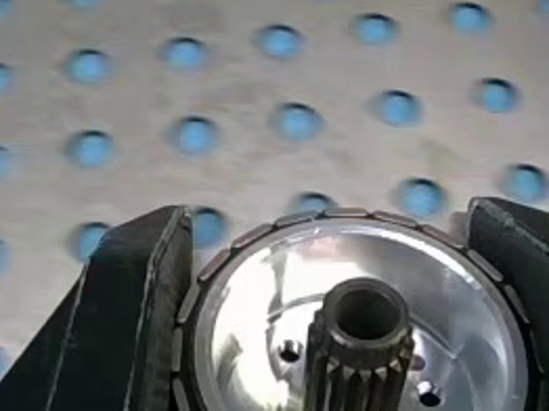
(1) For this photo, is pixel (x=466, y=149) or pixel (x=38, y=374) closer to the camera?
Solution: pixel (x=38, y=374)
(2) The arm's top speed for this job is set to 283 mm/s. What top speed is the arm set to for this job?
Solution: 283 mm/s
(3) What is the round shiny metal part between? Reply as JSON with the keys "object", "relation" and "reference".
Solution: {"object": "round shiny metal part", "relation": "between", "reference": "two dark gripper jaws"}
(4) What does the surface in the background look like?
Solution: It is a pale, flat panel with rows of round holes that look blue.
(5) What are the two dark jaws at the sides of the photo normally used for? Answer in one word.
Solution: Gripping
